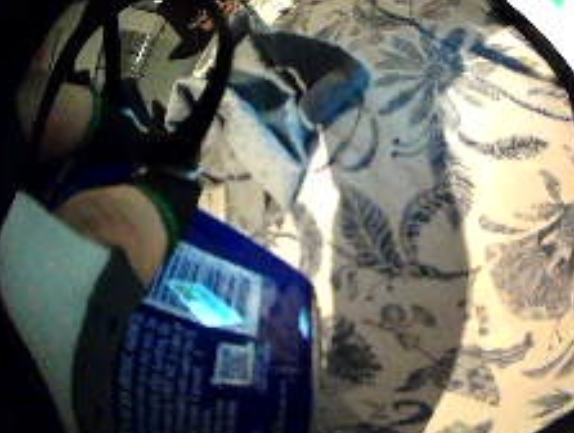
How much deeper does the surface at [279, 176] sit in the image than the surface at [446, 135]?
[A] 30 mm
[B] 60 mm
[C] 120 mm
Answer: [B] 60 mm
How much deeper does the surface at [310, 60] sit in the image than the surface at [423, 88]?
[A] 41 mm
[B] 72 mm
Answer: [A] 41 mm
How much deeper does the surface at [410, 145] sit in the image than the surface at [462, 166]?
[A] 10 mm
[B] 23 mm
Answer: [B] 23 mm
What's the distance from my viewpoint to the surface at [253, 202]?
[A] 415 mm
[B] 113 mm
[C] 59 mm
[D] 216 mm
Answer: [D] 216 mm
